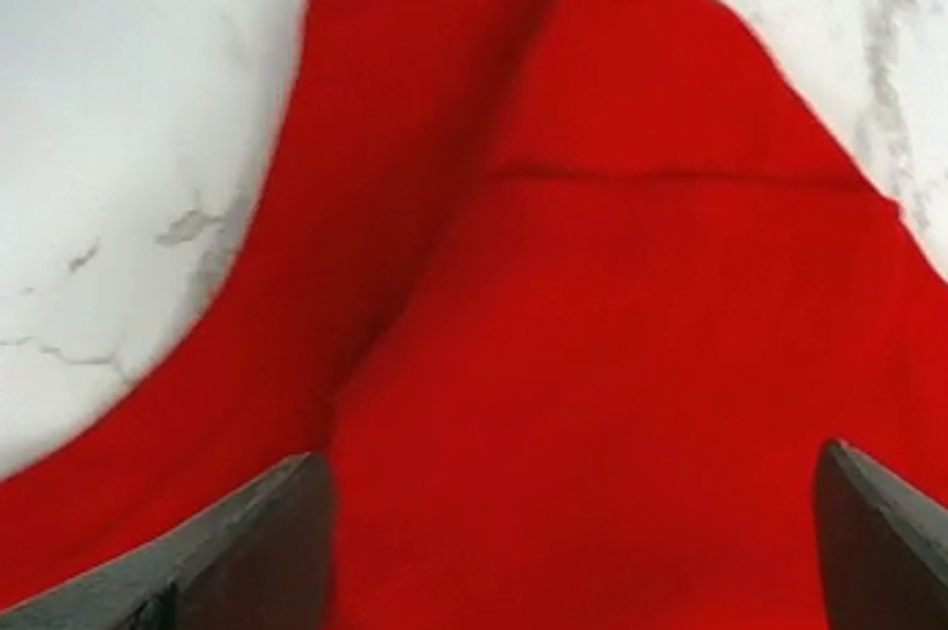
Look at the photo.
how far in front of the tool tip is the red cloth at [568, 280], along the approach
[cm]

8.4

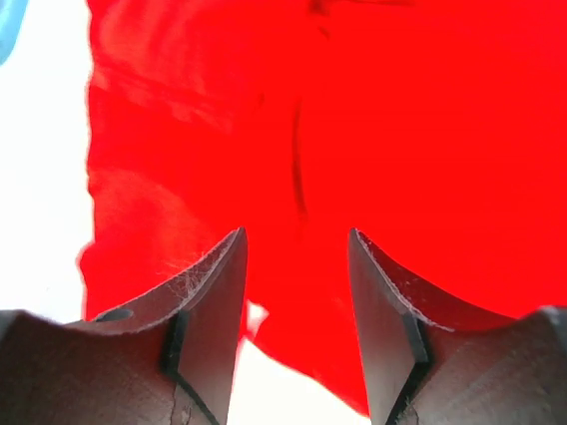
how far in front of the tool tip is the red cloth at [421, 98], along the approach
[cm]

11.3

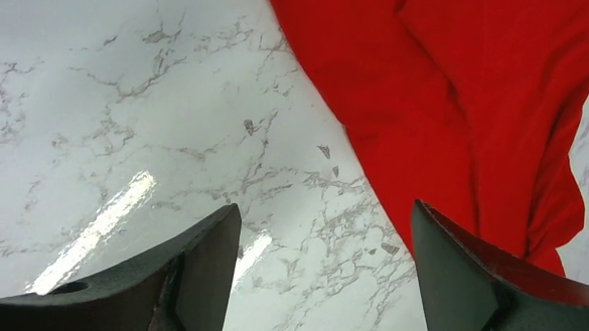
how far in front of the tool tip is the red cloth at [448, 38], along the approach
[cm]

19.5

